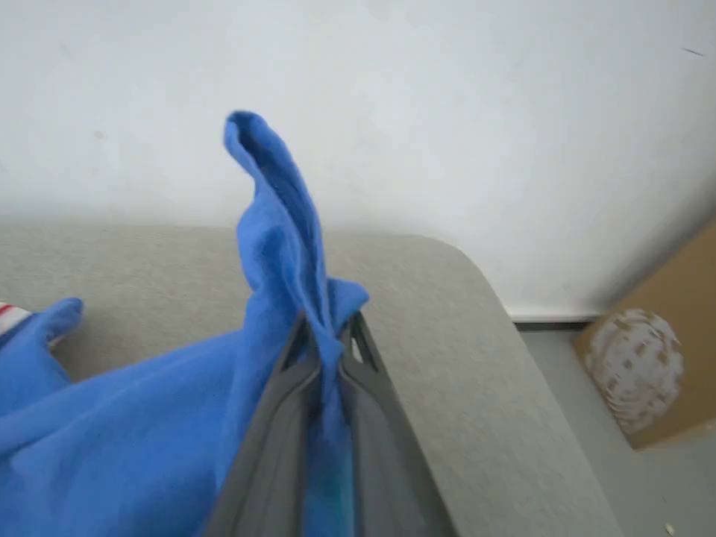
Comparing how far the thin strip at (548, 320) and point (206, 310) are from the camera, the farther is the thin strip at (548, 320).
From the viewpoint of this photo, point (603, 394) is 75.2 cm away.
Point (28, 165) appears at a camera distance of 39.1 cm.
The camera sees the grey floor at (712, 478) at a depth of 67.5 cm.
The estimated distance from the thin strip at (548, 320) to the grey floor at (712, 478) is 38.3 cm.
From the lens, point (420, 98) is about 41.0 cm away.
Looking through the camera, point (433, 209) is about 54.0 cm away.
